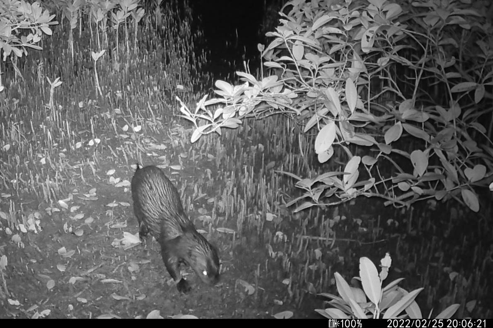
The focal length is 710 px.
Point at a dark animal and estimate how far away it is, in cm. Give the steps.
Pixel: (171, 228)
Edges: (137, 167), (209, 284)
Size in the image = sqrt((209 - 137)^2 + (284 - 167)^2) = 137 px
Actual size: about 50.0 cm
Depth = focal length * actual size / size in the image = 710 * 50.0 / 137 = 259.1 cm
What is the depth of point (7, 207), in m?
2.736
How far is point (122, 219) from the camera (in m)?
2.699
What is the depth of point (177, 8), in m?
3.090
